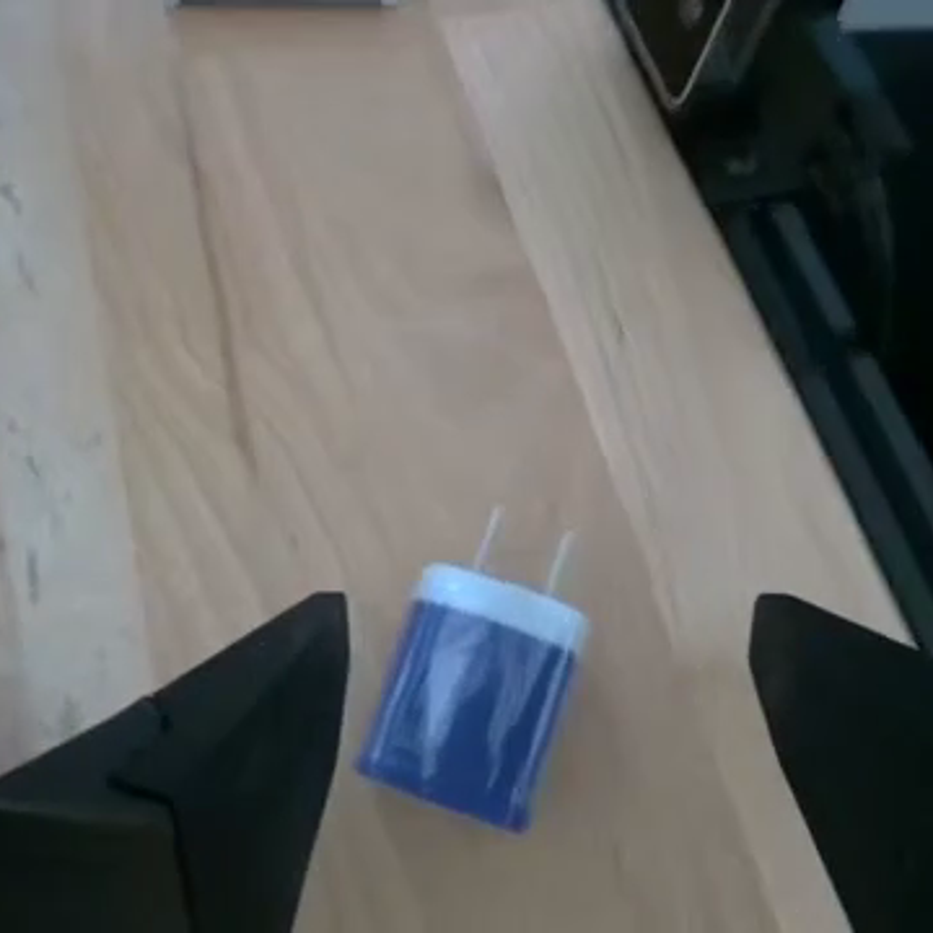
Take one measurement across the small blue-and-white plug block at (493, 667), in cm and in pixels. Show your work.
Real span: about 2.7 cm
Edge pixels: (400, 635), (569, 694)
Span in pixels = sqrt((569 - 400)^2 + (694 - 635)^2) = 179 px
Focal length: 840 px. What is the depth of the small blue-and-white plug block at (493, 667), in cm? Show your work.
Distance = focal length * real span / span in pixels = 840 * 2.7 / 179 = 12.7 cm
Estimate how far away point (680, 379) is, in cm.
17.6
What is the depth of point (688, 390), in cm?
17.5
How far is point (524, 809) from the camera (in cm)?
12.2
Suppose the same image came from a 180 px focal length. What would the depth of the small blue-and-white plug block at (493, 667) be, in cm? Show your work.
Distance = focal length * real span / span in pixels = 180 * 2.7 / 179 = 2.7 cm
